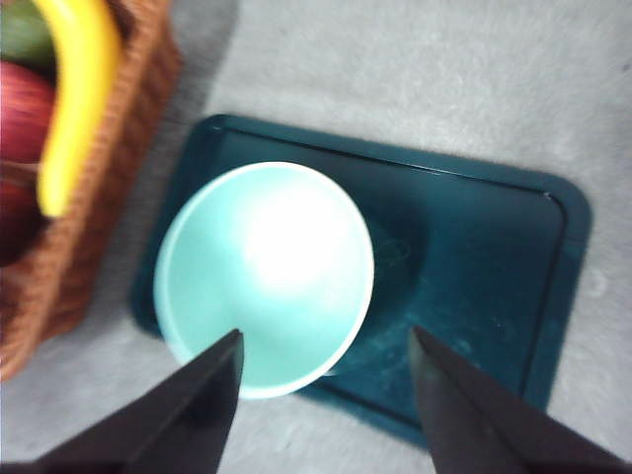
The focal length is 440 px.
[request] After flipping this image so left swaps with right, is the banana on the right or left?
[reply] Right
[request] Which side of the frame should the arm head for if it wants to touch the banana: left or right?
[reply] Left
